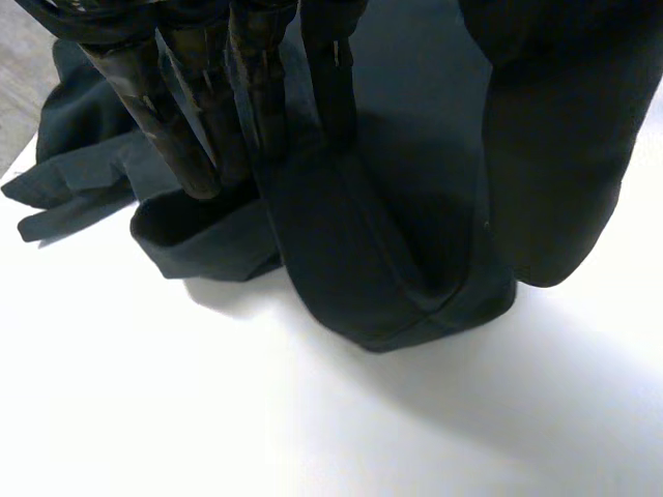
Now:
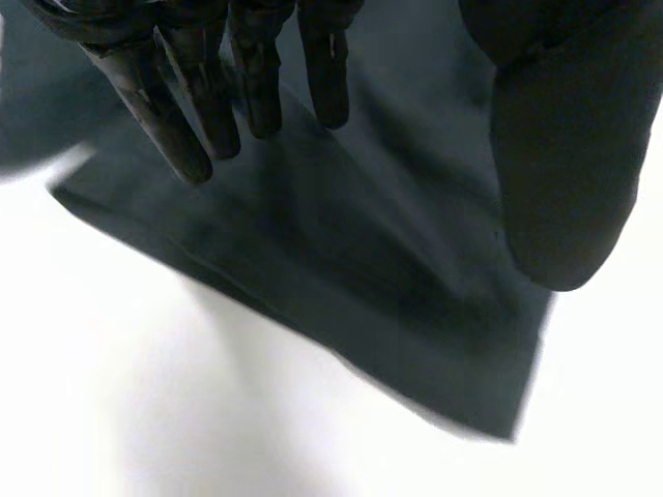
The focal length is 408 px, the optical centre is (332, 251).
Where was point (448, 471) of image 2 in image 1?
out of view
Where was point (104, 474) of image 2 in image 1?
out of view
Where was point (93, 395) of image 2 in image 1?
out of view
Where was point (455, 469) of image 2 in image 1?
out of view
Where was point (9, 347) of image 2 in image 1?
out of view
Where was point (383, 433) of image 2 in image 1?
out of view
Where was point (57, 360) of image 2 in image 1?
out of view
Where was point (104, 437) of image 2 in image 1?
out of view
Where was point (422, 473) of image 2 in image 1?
out of view
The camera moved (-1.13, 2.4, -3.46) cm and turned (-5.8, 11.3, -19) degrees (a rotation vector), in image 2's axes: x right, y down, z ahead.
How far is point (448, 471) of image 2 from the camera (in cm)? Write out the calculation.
Same point in image 1: out of view, so can't triangulate
Depth by eye ≈ 16.5 cm
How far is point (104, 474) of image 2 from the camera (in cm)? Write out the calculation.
Same point in image 1: out of view, so can't triangulate
Depth by eye ≈ 16.2 cm
